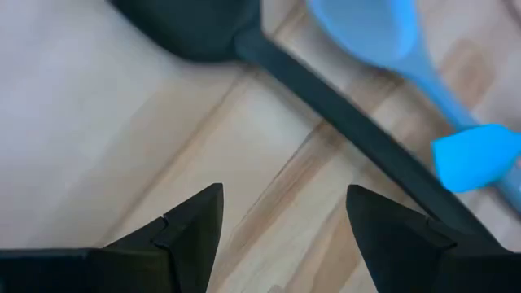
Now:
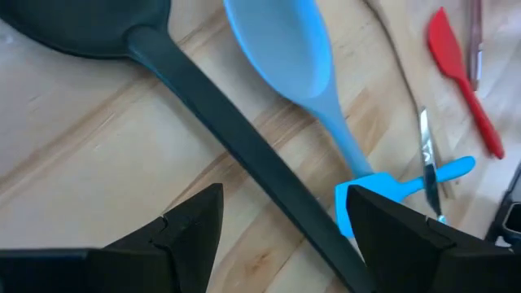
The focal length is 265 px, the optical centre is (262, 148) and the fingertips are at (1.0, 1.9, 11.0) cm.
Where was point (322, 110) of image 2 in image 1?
[411, 69]
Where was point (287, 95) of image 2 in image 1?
[372, 61]
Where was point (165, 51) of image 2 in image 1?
[264, 45]
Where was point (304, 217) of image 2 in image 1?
[402, 172]
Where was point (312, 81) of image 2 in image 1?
[397, 43]
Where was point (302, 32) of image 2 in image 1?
out of view
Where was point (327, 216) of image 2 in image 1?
[427, 172]
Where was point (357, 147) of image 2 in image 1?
[457, 101]
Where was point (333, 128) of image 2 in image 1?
[425, 85]
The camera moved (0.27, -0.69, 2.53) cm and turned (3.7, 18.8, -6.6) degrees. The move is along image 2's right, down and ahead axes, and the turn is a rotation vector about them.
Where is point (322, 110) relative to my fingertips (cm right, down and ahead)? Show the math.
In image 1: (411, 69)
Lens distortion: small
With the camera's turn undone = (411, 69) rotated by (-3.7, -18.8, 6.6) degrees = (316, 106)
Parallax in x = 316 - 322 = -6 px, too small to triangulate
Depth ≈ 15.6 cm
Right of the camera = (x - centre x) * depth / focal length = (322 - 262) * 15.6 / 265 = 3.5 cm
Down from the camera = (y - centre y) * depth / focal length = (110 - 148) * 15.6 / 265 = -2.2 cm
Offset = (right, down, depth) - fingertips = (3.5, -2.2, 15.6) - (1.0, 1.9, 11.0) = (2.5, -4.1, 4.6) cm
Between the fingers? no
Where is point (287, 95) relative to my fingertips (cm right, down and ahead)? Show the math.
In image 1: (372, 61)
Lens distortion: small
With the camera's turn undone = (372, 61) rotated by (-3.7, -18.8, 6.6) degrees = (286, 93)
Parallax in y = 93 - 95 = -2 px, too small to triangulate
Depth ≈ 14.3 cm
Right of the camera = (x - centre x) * depth / focal length = (287 - 262) * 14.3 / 265 = 1.3 cm
Down from the camera = (y - centre y) * depth / focal length = (95 - 148) * 14.3 / 265 = -2.9 cm
Offset = (right, down, depth) - fingertips = (1.3, -2.9, 14.3) - (1.0, 1.9, 11.0) = (0.3, -4.8, 3.3) cm
Between the fingers? no
